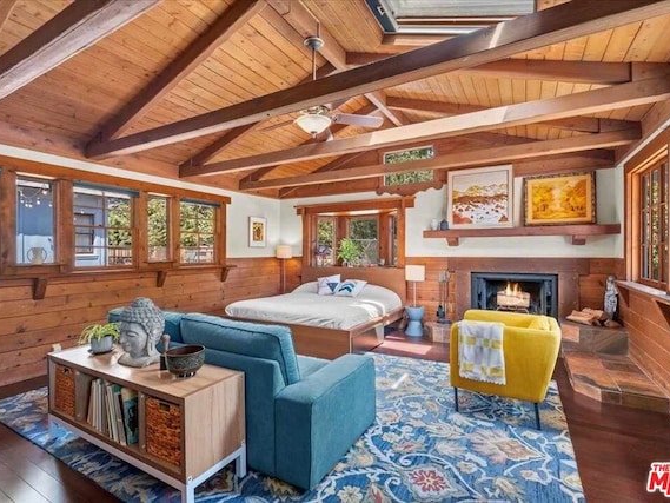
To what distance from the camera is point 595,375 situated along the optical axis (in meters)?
3.43

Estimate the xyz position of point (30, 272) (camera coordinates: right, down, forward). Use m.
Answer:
(-3.13, 0.22, 3.57)

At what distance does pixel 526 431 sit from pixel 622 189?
3338 millimetres

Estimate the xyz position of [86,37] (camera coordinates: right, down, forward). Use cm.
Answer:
(-139, -120, 195)

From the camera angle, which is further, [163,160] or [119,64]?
[163,160]

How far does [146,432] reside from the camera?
195 cm

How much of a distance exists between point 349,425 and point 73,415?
186 centimetres

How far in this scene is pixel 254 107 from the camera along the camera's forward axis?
9.57 ft

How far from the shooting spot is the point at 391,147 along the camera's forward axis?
569 centimetres

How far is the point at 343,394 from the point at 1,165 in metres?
3.96

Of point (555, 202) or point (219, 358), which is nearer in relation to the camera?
point (219, 358)

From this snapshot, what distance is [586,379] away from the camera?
334 cm

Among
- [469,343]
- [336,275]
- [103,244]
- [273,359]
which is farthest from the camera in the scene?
[336,275]

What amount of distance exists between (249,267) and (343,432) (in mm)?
4587

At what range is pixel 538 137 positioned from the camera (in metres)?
4.74

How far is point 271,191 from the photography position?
6985 mm

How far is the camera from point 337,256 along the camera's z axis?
686cm

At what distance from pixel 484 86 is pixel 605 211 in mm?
2484

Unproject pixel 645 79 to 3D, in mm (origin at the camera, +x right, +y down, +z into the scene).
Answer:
(2232, -1236, 2598)

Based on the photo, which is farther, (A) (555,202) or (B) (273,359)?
(A) (555,202)

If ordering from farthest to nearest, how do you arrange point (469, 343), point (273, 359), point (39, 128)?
point (39, 128), point (469, 343), point (273, 359)

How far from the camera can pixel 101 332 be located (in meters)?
2.46

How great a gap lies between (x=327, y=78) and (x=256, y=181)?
12.6 feet
